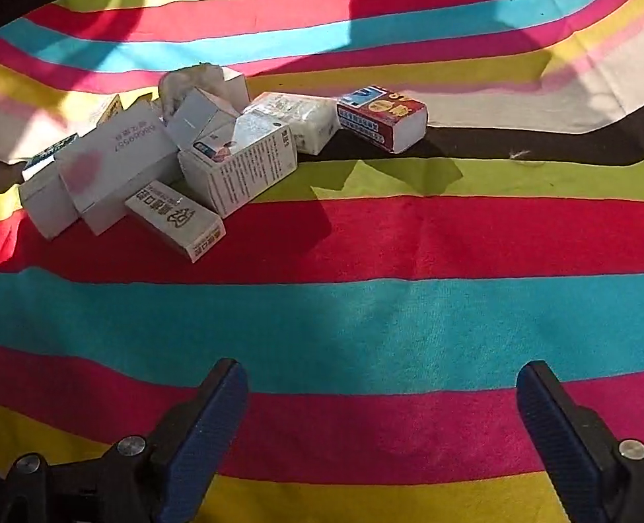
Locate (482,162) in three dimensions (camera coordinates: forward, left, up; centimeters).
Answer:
(26.3, -11.1, 7.0)

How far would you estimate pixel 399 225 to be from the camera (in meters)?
0.23

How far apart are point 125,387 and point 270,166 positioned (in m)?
0.16

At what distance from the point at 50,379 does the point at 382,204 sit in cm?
23.2

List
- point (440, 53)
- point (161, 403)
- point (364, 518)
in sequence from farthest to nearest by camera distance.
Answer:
1. point (440, 53)
2. point (161, 403)
3. point (364, 518)

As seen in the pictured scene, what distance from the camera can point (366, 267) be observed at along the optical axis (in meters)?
0.22

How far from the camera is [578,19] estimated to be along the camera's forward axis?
1.007 ft

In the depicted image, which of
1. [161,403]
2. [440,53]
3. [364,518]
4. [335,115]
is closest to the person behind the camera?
[364,518]

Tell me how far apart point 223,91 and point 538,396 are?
0.30 meters

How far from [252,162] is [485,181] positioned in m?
0.15

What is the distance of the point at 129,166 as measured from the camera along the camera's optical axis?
257 mm

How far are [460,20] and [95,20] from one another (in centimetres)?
52.2

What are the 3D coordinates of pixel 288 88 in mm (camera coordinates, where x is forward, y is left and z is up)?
(379, 37, 171)

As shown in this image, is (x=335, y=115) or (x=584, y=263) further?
(x=335, y=115)

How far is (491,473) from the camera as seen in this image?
0.14 meters

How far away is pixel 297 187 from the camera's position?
0.27m

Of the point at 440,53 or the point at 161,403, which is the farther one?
the point at 440,53

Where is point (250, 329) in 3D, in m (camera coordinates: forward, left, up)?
(0.203, 0.037, -0.034)

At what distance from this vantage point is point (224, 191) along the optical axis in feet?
0.80

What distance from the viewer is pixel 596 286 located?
18.5 cm

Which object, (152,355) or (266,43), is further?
(266,43)

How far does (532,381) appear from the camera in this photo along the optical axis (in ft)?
0.30

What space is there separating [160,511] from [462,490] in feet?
0.40
